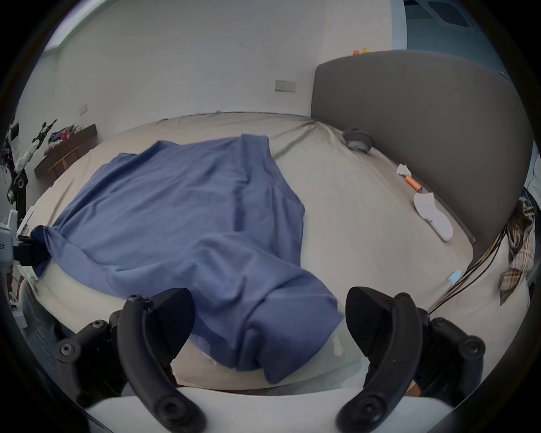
> Of the two, the point at x=354, y=96 and the point at x=409, y=191, which one is farther back?
The point at x=354, y=96, it's more distant.
> Of the two, the point at x=210, y=132 and the point at x=259, y=192, which one is farther back?
The point at x=210, y=132, it's more distant.
> Of the two, the point at x=385, y=182 and the point at x=212, y=126, which one is farther back?
The point at x=212, y=126, it's more distant.
